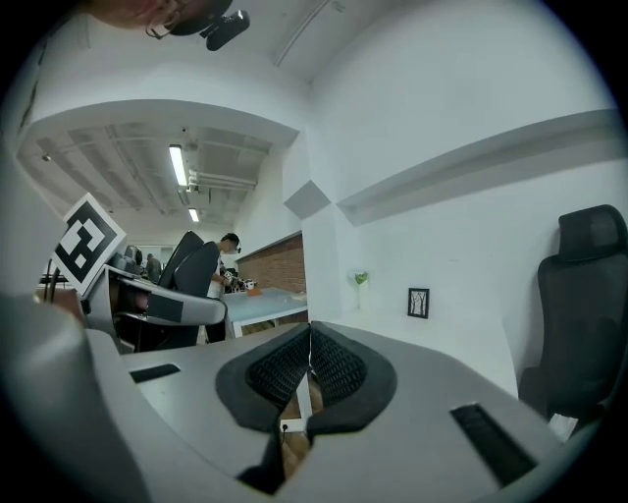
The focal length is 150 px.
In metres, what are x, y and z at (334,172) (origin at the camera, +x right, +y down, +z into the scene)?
(0.142, -0.518, 0.937)

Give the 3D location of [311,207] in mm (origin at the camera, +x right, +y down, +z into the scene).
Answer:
(-12, -299, 1059)

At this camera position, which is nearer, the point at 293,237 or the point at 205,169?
the point at 293,237

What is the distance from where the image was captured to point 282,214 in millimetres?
1705

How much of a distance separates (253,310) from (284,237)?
849 millimetres

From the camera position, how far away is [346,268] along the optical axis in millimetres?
910

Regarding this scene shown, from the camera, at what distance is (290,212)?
1.528 m

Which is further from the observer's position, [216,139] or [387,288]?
[216,139]

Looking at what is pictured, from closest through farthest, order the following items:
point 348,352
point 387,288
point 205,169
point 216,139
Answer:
point 348,352 → point 387,288 → point 216,139 → point 205,169

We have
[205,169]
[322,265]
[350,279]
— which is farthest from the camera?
[205,169]

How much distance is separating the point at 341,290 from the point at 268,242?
1.489 meters

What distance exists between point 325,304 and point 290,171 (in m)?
1.028

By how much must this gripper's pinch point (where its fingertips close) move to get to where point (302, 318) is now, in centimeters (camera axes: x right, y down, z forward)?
(-11.0, 72.7, 144.8)

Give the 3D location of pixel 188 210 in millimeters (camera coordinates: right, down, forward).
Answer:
(-3666, -1119, 3549)

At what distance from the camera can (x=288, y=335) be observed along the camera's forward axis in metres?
0.087

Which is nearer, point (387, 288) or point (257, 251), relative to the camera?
point (387, 288)

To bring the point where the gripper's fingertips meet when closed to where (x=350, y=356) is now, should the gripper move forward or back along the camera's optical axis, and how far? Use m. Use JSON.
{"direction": "back", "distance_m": 0.039}

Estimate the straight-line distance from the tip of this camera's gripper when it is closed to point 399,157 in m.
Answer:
0.784

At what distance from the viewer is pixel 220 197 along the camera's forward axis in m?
3.449

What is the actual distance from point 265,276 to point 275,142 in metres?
2.132

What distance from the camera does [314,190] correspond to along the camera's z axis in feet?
2.995

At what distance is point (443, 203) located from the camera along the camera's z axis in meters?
0.560

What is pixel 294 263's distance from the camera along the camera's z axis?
172.1cm

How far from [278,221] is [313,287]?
1.030m

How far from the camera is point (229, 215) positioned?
457.9 cm

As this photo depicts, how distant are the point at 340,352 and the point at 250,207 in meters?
3.375

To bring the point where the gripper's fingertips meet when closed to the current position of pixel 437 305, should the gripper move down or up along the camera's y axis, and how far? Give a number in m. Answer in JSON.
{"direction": "down", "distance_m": 0.224}
